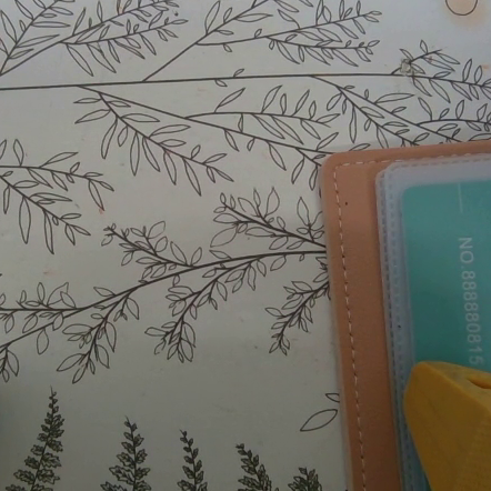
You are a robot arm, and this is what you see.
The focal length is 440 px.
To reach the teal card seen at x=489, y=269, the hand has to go right.
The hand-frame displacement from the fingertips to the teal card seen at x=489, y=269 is 0.064 m right, 0.022 m up and 0.012 m forward.
